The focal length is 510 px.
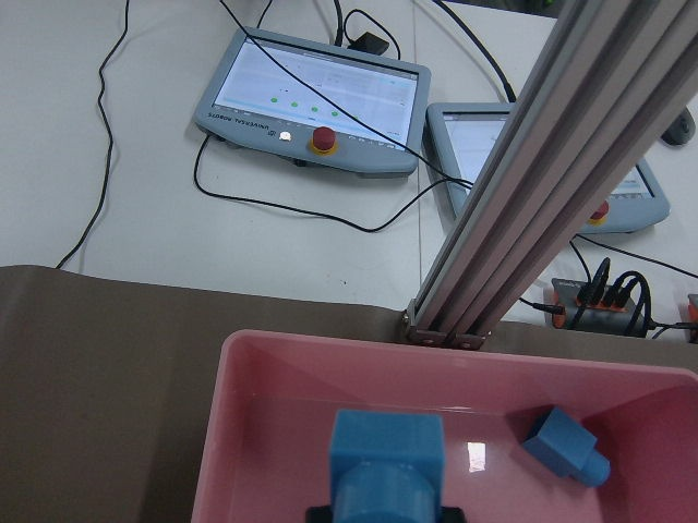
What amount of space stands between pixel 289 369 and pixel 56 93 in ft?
1.906

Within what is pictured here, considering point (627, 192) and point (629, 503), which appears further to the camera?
point (627, 192)

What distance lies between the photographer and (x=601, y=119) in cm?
23.1

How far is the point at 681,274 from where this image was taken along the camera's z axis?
0.662 m

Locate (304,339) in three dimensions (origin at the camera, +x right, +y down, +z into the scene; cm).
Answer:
(-2.8, 4.8, 32.2)

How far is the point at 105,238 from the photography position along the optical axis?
583mm

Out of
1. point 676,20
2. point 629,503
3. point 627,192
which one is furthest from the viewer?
point 627,192

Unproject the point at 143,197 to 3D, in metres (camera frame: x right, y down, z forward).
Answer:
(-0.252, -0.082, 0.620)

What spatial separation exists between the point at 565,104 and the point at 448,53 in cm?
68.8

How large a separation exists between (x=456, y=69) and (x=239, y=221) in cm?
46.3

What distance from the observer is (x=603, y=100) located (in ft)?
0.729

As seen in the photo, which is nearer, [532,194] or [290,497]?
[532,194]

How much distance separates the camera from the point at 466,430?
1.334 feet

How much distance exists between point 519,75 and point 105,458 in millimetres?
814

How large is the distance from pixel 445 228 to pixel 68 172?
0.476 meters

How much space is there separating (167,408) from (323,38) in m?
0.660

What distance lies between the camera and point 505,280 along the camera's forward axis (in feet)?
1.150

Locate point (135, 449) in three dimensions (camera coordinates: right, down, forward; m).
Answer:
(-0.156, 0.136, 0.371)

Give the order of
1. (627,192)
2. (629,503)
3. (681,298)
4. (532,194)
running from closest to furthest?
(532,194) < (629,503) < (681,298) < (627,192)

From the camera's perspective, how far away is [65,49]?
0.741m

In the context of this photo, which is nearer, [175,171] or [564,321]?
[564,321]

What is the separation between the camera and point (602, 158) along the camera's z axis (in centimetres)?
25.8

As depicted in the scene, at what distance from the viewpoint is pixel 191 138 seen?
2.229 ft
